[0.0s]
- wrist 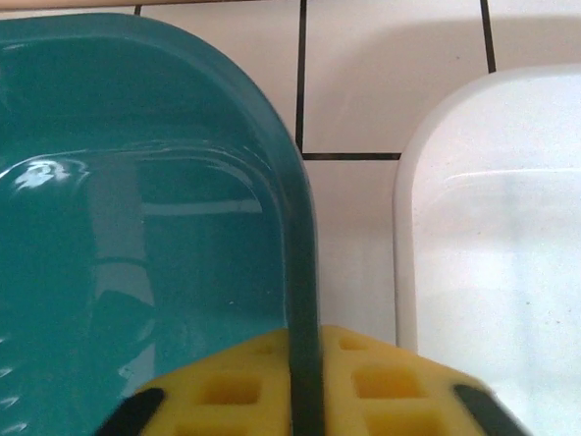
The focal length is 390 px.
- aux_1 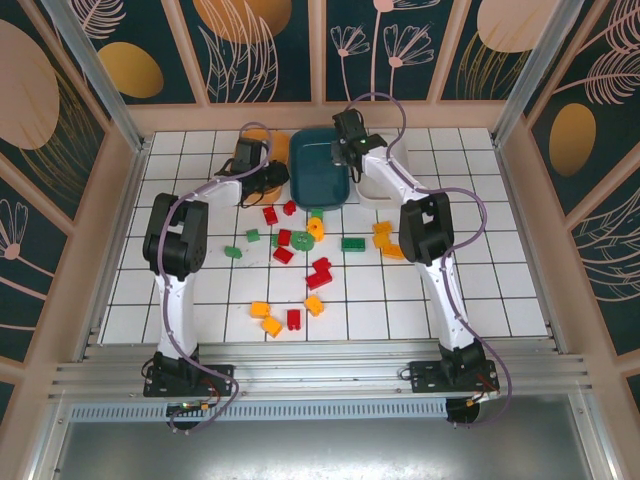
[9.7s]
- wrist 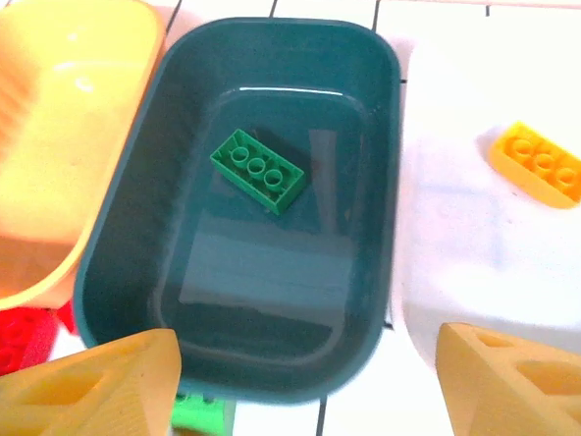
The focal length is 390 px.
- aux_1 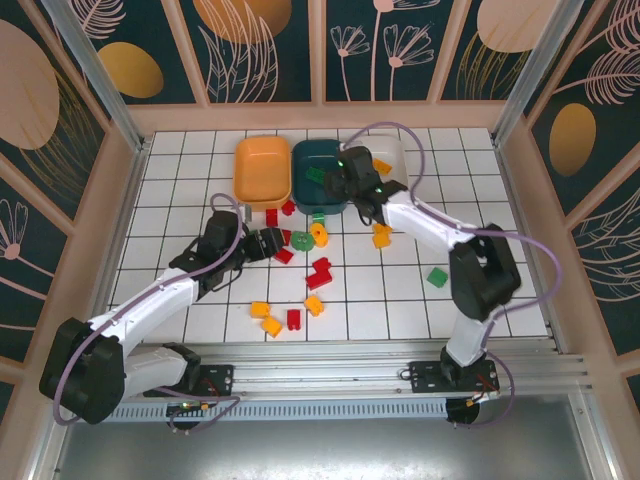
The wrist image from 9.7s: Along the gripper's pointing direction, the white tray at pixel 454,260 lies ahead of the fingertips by 0.144 m.
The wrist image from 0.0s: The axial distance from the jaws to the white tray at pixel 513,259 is 0.074 m.
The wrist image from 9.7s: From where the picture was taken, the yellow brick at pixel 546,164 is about 0.258 m away.
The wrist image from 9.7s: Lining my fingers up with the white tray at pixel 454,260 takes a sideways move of 0.102 m to the right.
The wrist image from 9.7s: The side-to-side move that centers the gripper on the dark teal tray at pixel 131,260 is 0.108 m to the left.
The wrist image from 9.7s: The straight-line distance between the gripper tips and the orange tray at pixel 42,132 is 0.344 m.
